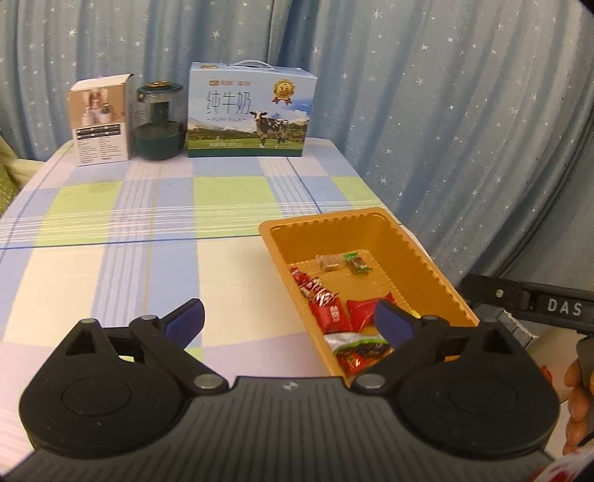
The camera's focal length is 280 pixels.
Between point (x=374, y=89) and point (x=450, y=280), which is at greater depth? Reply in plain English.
That would be point (x=450, y=280).

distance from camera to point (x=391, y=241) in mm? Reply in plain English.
I'd estimate 411 mm.

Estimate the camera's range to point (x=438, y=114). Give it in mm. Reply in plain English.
I'd say 752 mm.

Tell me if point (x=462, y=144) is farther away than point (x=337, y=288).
yes

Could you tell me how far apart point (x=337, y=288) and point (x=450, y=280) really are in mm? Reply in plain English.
Estimated: 1030 mm.

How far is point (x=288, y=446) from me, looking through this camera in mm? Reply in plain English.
About 41 mm.

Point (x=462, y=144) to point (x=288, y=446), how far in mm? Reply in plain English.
The distance is about 1094 mm.

